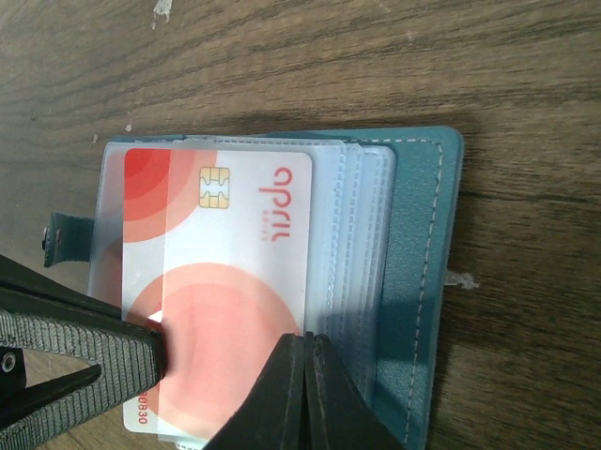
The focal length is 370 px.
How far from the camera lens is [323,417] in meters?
0.057

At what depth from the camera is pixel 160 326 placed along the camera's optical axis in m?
0.107

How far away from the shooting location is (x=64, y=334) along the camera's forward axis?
3.79 inches

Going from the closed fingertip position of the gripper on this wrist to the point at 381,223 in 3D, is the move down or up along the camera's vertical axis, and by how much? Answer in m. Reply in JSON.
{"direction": "up", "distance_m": 0.035}

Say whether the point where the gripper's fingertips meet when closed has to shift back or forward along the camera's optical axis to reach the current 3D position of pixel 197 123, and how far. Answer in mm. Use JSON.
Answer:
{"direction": "forward", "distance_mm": 49}

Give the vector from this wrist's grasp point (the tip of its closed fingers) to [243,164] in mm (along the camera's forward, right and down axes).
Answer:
(2, -16, -50)

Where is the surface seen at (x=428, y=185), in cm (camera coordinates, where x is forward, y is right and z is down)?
(7.8, 2.8, -0.9)

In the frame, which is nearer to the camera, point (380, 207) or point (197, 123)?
point (380, 207)

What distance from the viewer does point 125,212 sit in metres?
0.104

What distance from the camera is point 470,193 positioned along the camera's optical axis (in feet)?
0.278

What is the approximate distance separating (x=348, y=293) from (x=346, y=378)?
0.075 ft

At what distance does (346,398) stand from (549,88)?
76 millimetres

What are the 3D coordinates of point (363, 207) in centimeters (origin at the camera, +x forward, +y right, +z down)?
(8.5, 1.5, -0.4)

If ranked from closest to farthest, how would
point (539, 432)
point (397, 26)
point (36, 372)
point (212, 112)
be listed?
point (539, 432) → point (397, 26) → point (212, 112) → point (36, 372)

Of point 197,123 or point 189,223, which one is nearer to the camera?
point 189,223

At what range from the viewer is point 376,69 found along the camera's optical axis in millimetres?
101

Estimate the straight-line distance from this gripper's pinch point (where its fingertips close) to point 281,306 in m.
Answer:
0.014

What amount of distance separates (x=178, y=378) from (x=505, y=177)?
0.336ft

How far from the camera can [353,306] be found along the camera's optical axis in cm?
8.7

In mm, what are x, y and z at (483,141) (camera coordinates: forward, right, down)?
(84, 42, -19)

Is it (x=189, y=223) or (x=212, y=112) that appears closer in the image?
(x=189, y=223)

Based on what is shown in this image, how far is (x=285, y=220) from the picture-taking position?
95 mm

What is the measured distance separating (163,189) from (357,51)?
68mm

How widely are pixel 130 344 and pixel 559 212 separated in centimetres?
11.0

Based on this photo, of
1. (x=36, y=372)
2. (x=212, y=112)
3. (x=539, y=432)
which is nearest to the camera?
(x=539, y=432)

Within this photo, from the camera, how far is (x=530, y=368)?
76mm

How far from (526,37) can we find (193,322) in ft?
0.359
